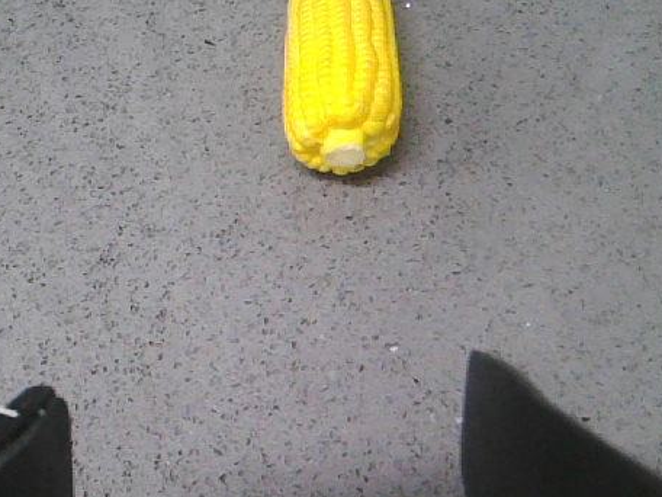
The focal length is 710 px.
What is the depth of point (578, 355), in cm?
27.2
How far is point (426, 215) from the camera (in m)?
0.307
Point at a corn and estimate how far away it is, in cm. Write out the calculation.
Position in the image: (343, 95)
Opposite edges: (286, 39), (394, 39)
Size in pixels = 394 − 286 = 108 px
Actual size ≈ 4.7 cm
Distance from the camera = focal length × actual size ÷ size in pixels = 710 × 4.7 ÷ 108 = 30.9 cm
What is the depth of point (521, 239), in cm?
30.0
